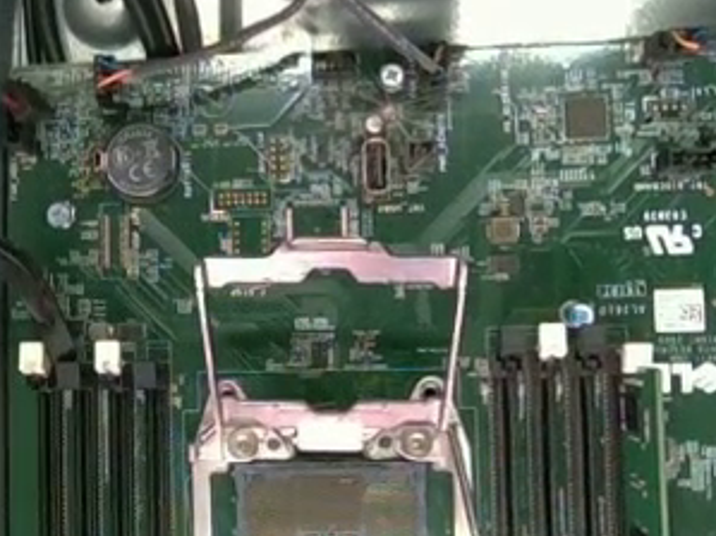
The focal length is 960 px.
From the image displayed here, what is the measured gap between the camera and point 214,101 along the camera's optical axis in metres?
0.266

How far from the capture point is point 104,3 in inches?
11.13

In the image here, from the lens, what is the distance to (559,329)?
24.6 centimetres

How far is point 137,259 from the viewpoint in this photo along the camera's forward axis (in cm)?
26.3

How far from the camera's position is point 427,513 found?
25.8cm

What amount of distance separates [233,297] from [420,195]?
5.9 centimetres

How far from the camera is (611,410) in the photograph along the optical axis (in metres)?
0.258

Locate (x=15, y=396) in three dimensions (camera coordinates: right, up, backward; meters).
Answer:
(-0.096, -0.036, -0.259)

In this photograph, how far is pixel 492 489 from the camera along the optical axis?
26.0cm

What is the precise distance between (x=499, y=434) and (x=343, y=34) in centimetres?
12.2

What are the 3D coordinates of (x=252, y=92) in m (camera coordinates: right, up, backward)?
(-0.030, 0.049, -0.267)

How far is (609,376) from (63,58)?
181 mm

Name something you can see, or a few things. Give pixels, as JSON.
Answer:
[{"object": "cpu cover", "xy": [331, 266]}]

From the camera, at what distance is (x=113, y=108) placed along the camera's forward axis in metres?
0.265

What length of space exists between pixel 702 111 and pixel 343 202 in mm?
100
